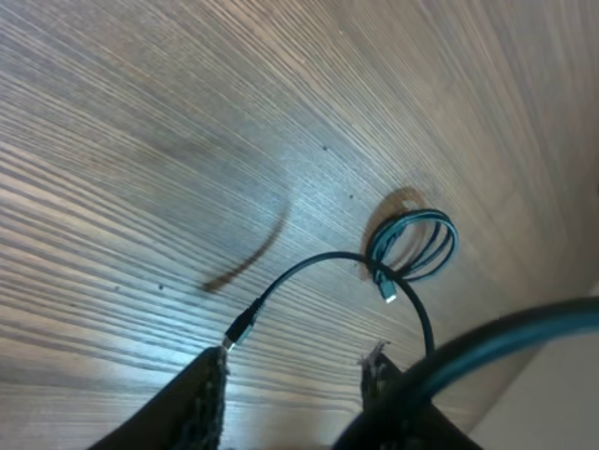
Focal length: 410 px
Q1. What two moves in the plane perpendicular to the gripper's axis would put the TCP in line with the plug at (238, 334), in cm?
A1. 5.3 centimetres to the left, then 16.8 centimetres down

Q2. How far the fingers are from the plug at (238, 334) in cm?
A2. Roughly 27.0 centimetres

